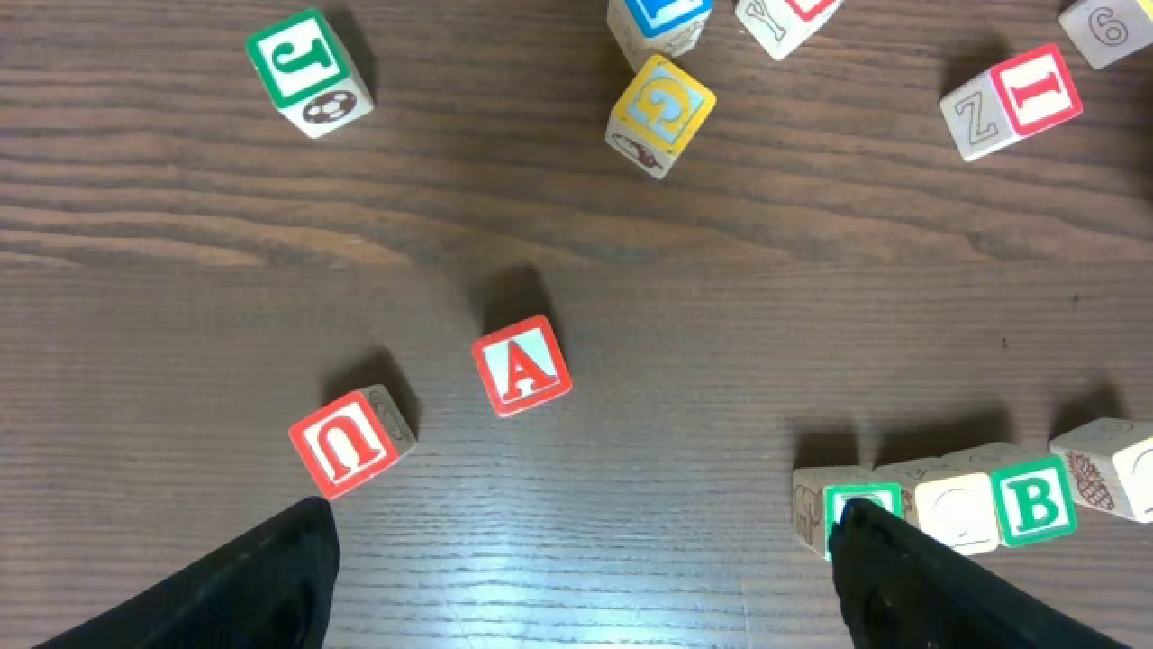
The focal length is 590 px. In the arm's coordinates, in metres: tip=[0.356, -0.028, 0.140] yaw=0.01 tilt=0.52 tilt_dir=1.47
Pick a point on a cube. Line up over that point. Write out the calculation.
Cube: pixel (1103, 451)
Spot straight below the gripper: (554, 427)
Offset right in the picture ~ 0.218 m
Offset up in the picture ~ -0.007 m
Picture right, in the arm's axes = (cos(yaw), sin(yaw)) = (cos(0.01), sin(0.01)) = (1.000, 0.010)
Picture up, in the arm's axes = (-sin(yaw), cos(yaw)) = (-0.010, 1.000)
Move = offset right * picture right + offset up * picture up = 0.218 * (1.000, 0.010) + (-0.007) * (-0.010, 1.000) = (0.218, -0.005) m
Goal = tip + move = (0.356, -0.028) + (0.218, -0.005) = (0.574, -0.033) m
Length of the move = sqrt(0.218**2 + (-0.005)**2) = 0.218 m
Already lined up (within 0.02 m)? 0.218 >= 0.02, so no
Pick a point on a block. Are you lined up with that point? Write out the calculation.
Block: pixel (298, 54)
Spot straight below the gripper: (554, 427)
Offset right in the picture ~ -0.097 m
Offset up in the picture ~ 0.138 m
Picture right, in the arm's axes = (cos(yaw), sin(yaw)) = (cos(0.01), sin(0.01)) = (1.000, 0.010)
Picture up, in the arm's axes = (-sin(yaw), cos(yaw)) = (-0.010, 1.000)
Move = offset right * picture right + offset up * picture up = -0.097 * (1.000, 0.010) + 0.138 * (-0.010, 1.000) = (-0.098, 0.137) m
Goal = tip + move = (0.356, -0.028) + (-0.098, 0.137) = (0.258, 0.109) m
Length of the move = sqrt((-0.098)**2 + 0.137**2) = 0.168 m
Lined up (within 0.02 m)? 0.168 >= 0.02, so no
